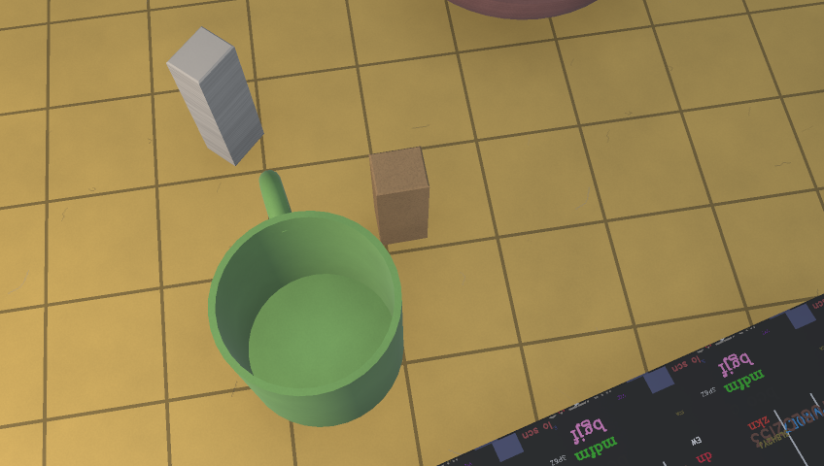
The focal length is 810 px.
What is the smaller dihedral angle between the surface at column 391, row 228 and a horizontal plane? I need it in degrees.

90

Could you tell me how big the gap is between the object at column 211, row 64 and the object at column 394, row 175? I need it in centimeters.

7.6

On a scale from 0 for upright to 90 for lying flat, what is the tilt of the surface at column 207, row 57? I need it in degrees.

90

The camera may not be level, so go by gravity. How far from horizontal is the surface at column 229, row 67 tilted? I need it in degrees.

90

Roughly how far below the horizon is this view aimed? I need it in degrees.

68

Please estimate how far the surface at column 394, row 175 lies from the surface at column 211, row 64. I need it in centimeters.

9.6

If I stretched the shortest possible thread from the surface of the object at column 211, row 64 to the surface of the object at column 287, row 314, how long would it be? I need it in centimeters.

3.7

